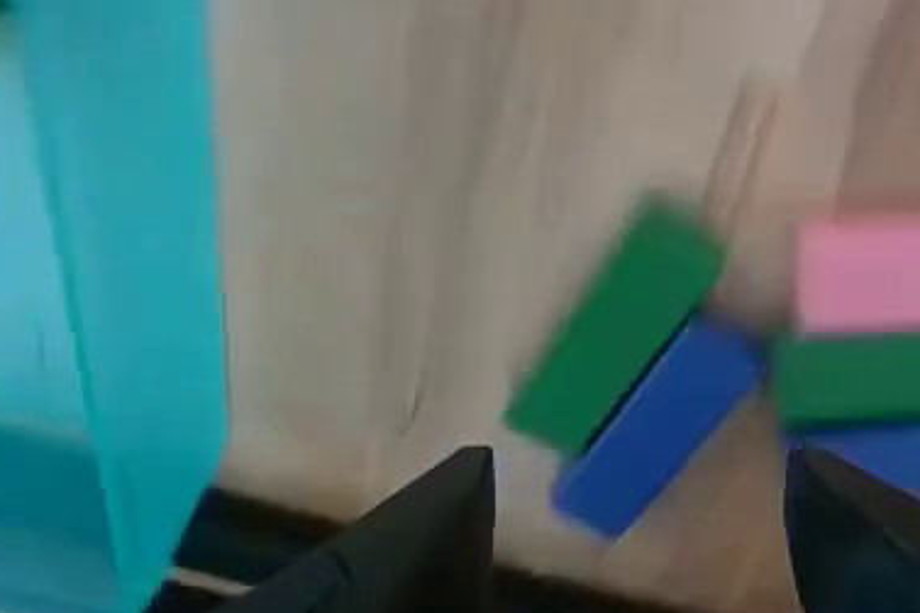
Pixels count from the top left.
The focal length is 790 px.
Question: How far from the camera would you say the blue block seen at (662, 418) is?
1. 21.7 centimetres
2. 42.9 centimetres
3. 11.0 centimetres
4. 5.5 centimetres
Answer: 1

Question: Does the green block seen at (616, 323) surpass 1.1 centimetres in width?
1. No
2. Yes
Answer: 2

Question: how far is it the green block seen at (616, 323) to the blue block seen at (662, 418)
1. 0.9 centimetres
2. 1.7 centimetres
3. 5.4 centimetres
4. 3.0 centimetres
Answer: 4

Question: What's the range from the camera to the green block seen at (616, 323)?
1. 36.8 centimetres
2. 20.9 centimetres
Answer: 2

